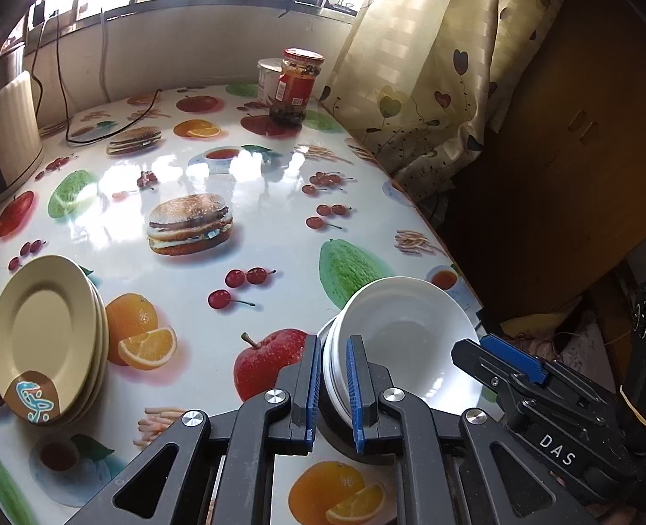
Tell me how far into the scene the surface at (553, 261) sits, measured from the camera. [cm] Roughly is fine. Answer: About 67 centimetres from the camera.
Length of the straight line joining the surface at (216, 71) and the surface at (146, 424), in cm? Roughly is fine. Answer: 64 centimetres or so.
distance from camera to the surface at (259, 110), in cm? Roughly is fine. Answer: I'd estimate 44 centimetres.
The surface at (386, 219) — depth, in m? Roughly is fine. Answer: 0.35 metres.
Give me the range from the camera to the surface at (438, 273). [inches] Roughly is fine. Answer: Around 13 inches.
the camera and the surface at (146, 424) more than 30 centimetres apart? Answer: no
